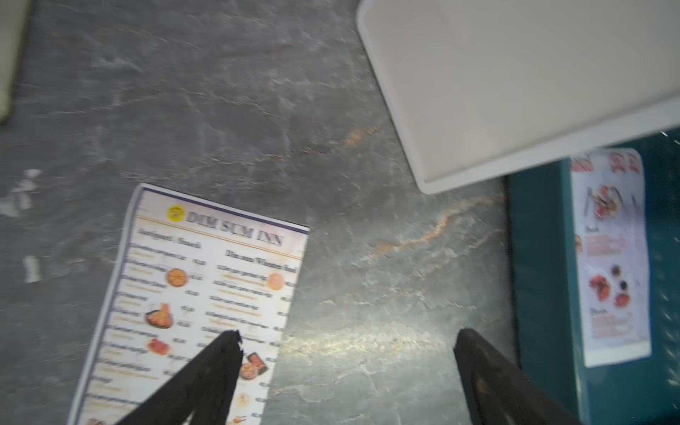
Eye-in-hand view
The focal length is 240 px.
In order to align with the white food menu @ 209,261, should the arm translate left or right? left
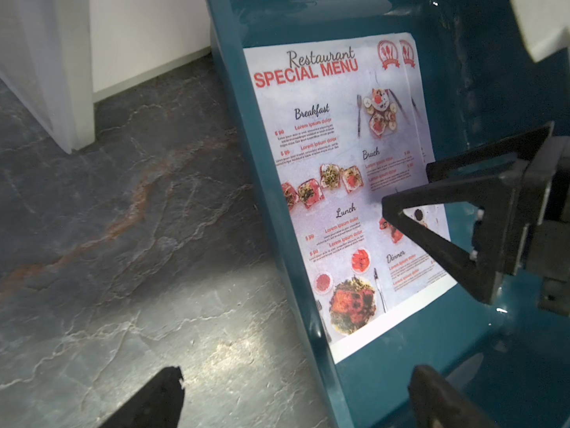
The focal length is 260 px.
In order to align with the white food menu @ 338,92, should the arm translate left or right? right
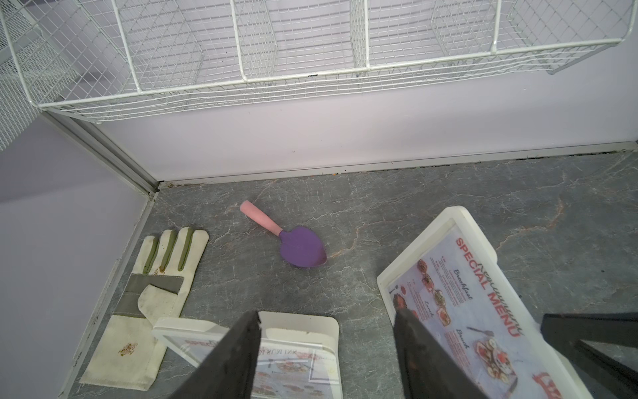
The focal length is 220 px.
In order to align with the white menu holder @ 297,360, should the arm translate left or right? left
